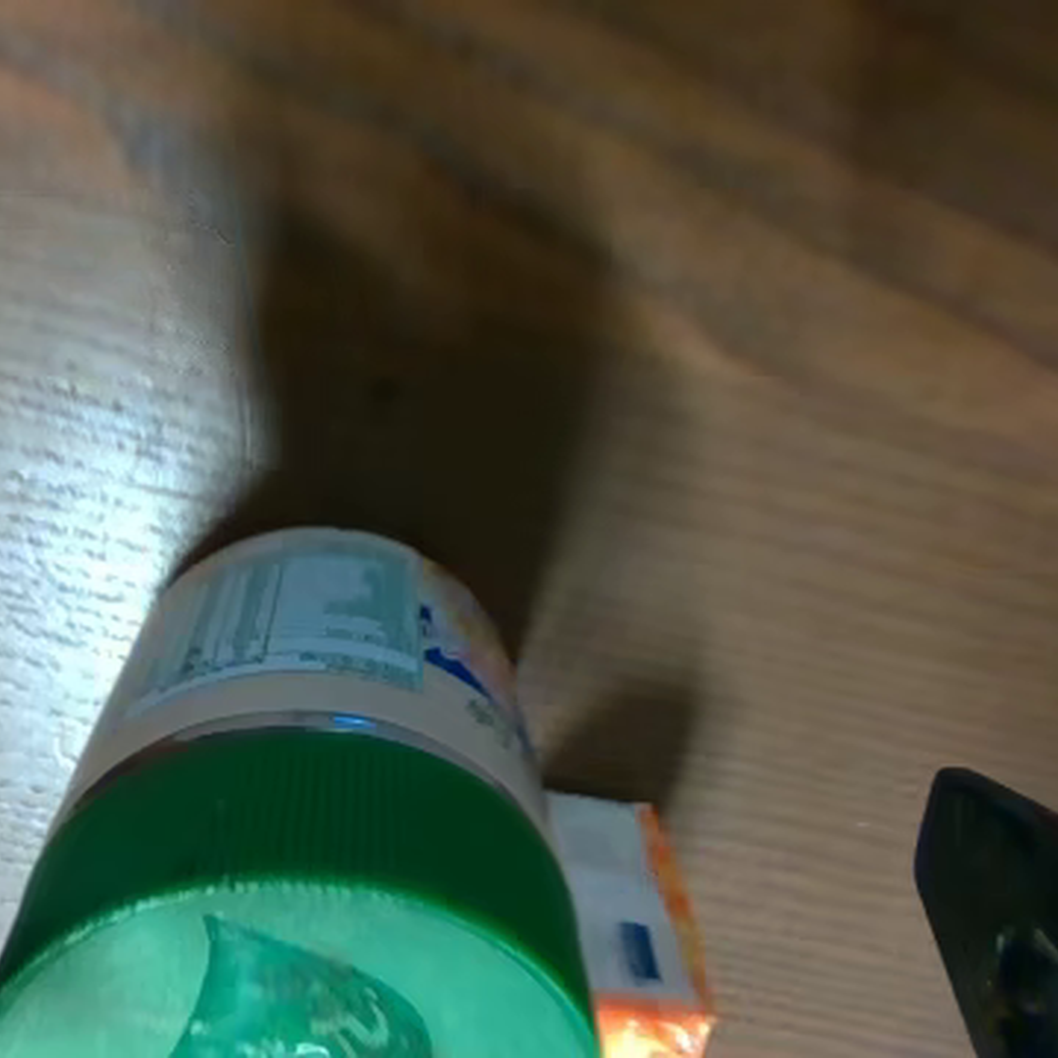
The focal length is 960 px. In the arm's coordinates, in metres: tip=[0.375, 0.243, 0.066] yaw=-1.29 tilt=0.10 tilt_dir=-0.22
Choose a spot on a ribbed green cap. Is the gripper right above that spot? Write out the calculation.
Ribbed green cap: pixel (295, 894)
Spot straight below the gripper: (412, 875)
Offset right in the image ≈ -0.012 m
Offset up in the image ≈ 0.003 m
Image right, in the arm's axes = (cos(yaw), sin(yaw)) = (cos(-1.29), sin(-1.29)) = (0.277, -0.961)
Image up, in the arm's axes = (-sin(yaw), cos(yaw)) = (0.961, 0.277)
Move = offset right * image right + offset up * image up = -0.012 * (0.277, -0.961) + 0.003 * (0.961, 0.277) = (0.000, 0.012) m
Goal = tip + move = (0.375, 0.243) + (0.000, 0.012) = (0.375, 0.255) m
Distance to move = sqrt(0.000^2 + 0.012^2) = 0.012 m
Lined up (within 0.02 m)? 0.012 < 0.02, so yes
